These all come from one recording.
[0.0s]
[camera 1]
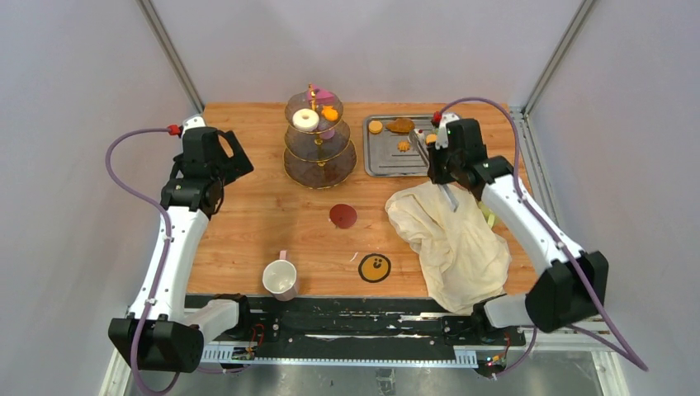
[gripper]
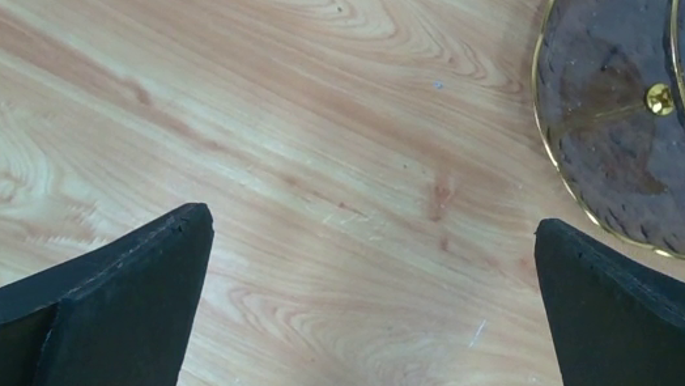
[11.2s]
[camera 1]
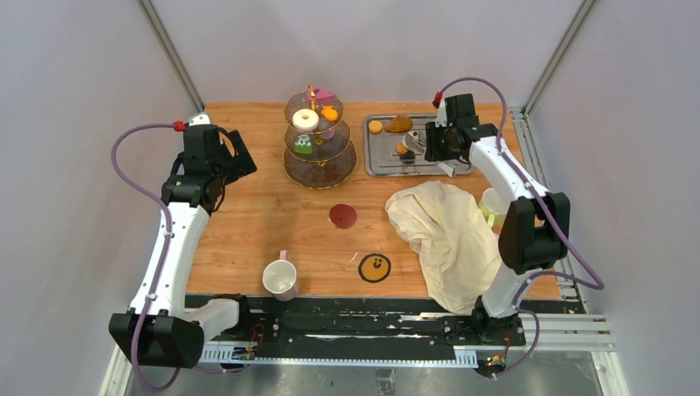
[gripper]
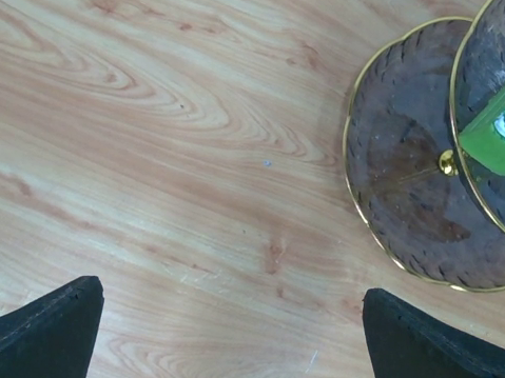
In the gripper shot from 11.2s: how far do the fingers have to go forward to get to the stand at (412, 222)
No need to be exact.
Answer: It's 7 inches.
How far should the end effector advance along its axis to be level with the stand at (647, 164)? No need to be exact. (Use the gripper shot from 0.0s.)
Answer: Something like 7 inches.
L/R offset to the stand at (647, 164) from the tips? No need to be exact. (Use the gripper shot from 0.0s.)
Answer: For the stand at (647, 164): 8 inches to the right.
